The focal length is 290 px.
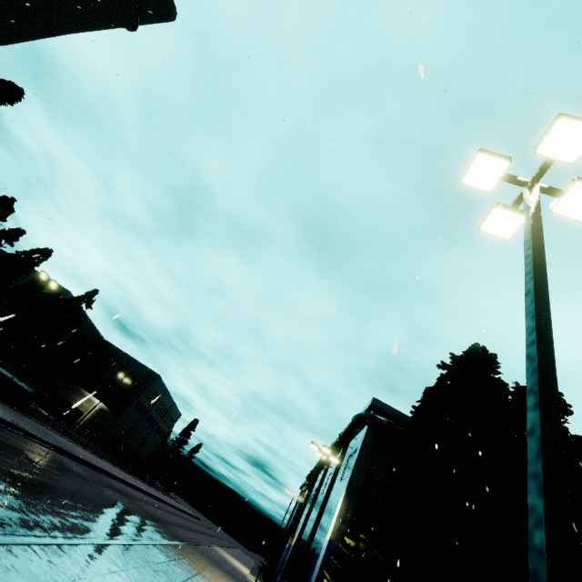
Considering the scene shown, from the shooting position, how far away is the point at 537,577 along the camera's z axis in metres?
1.95

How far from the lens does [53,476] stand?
15.0 m

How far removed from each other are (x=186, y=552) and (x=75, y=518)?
38.4ft

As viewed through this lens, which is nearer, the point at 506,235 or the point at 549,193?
the point at 549,193

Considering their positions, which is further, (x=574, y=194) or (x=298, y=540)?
(x=298, y=540)

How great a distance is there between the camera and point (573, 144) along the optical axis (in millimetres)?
5164

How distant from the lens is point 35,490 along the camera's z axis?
11.3 metres

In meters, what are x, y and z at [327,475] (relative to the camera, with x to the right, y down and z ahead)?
(4.83, 24.13, 38.12)

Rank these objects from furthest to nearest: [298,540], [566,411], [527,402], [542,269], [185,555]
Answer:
[298,540]
[185,555]
[566,411]
[542,269]
[527,402]

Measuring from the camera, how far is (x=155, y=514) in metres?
28.2

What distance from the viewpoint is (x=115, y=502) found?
20.2 meters

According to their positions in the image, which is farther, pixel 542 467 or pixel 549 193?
pixel 549 193

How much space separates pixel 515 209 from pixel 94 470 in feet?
117

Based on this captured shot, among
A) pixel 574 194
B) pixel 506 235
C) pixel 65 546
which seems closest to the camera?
pixel 574 194

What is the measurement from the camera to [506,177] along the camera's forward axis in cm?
598

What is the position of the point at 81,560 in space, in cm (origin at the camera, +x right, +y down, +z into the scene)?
(-555, 714, 771)

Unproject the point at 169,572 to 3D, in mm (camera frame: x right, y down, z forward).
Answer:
(-5179, 12007, 12414)

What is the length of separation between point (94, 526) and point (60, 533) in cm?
369

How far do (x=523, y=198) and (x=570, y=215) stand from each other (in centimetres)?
90

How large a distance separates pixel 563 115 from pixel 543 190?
4.39 ft

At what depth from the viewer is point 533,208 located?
509 centimetres

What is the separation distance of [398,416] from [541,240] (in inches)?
943

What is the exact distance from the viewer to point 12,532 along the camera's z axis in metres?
7.32
